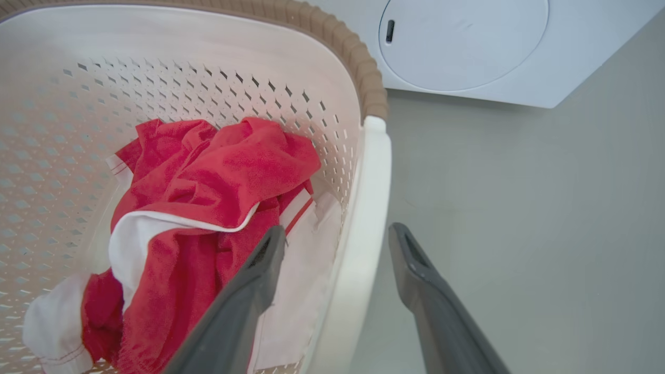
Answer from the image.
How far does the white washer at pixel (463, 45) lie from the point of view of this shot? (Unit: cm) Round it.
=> Maybe 21 centimetres.
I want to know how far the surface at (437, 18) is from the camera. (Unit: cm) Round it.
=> It's 20 centimetres away.
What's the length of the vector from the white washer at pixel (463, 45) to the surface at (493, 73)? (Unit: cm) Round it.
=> They're about 4 centimetres apart.
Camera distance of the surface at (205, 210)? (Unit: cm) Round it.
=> Somewhere near 14 centimetres.
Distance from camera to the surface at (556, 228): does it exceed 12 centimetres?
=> Yes.
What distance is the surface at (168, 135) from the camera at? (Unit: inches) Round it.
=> I'd estimate 9 inches.
